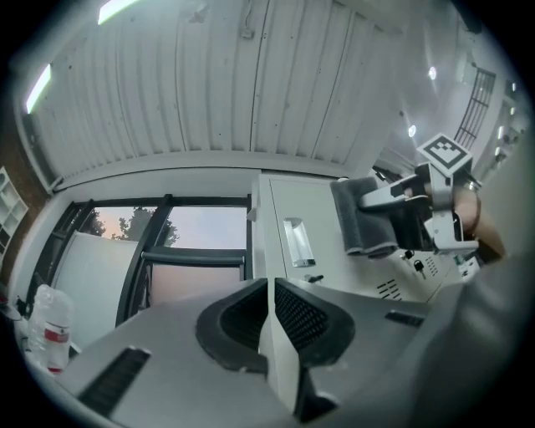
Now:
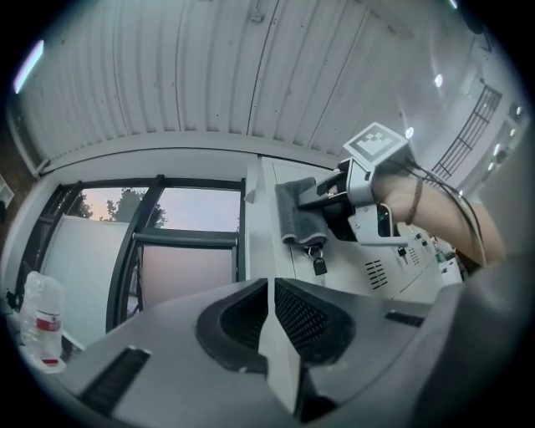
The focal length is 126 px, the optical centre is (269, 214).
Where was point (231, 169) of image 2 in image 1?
[236, 185]
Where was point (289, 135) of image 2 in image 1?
[291, 147]
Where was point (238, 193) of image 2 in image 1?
[244, 209]
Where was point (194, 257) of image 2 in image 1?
[202, 276]
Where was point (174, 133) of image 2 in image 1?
[179, 153]
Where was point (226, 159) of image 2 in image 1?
[231, 176]
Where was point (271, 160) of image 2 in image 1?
[268, 177]
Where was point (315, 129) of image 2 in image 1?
[317, 139]
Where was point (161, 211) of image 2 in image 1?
[173, 228]
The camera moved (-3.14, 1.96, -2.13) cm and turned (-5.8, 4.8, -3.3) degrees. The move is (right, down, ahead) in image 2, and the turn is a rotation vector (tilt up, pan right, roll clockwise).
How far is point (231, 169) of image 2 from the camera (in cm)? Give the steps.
Same point in image 1: (236, 185)
Lens distortion: small
Corrected for the turn = (236, 185) rotated by (5.8, -4.8, 3.3) degrees = (225, 168)
Shift in x = 225 − 231 = -6 px, too small to triangulate
Depth by eye ≈ 125.9 cm
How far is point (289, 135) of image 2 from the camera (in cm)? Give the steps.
Same point in image 1: (291, 147)
Lens distortion: too large to triangulate
Depth by eye ≈ 128.8 cm
